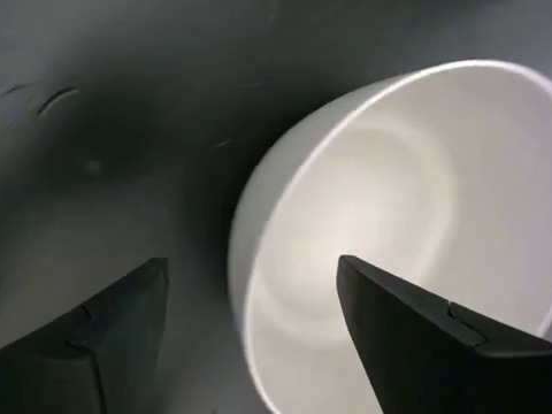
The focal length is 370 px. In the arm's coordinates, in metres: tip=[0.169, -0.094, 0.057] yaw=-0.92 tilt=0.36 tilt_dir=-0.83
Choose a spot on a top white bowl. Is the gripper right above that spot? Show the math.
Top white bowl: pixel (423, 179)
Where the gripper would land: (237, 256)
Error right in the picture ≈ 0.123 m
Error up in the picture ≈ 0.007 m
Picture right, in the arm's axes = (cos(yaw), sin(yaw)) = (cos(-0.92), sin(-0.92)) = (0.606, -0.796)
Picture up, in the arm's axes = (-sin(yaw), cos(yaw)) = (0.796, 0.606)
Move = error right * picture right + error up * picture up = 0.123 * (0.606, -0.796) + 0.007 * (0.796, 0.606) = (0.080, -0.094) m
Target = tip + move = (0.169, -0.094) + (0.080, -0.094) = (0.249, -0.188) m
Length of the move = sqrt(0.080^2 + (-0.094)^2) = 0.123 m
Lined up (within 0.02 m)? 0.123 >= 0.02, so no
